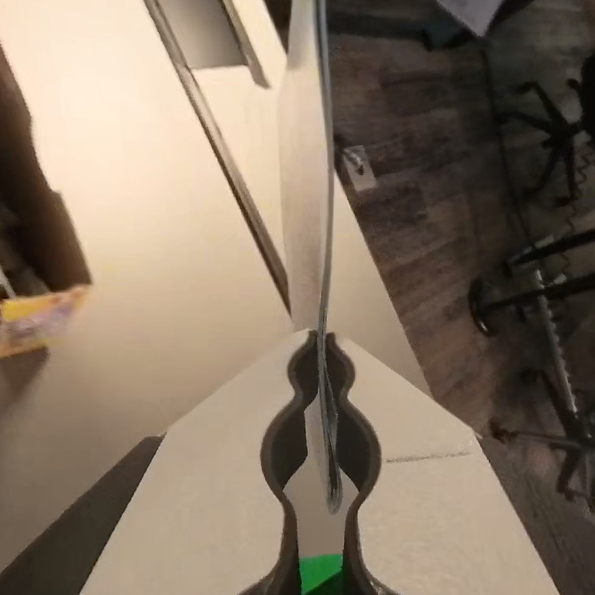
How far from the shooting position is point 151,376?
19.79 inches

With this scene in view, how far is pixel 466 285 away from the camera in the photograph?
7.503 ft

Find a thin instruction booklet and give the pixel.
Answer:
[309,122]

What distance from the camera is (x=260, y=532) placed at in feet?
0.242

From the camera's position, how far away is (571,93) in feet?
11.796

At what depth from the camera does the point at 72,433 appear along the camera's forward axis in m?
0.445

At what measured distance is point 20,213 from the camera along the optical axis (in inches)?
15.69
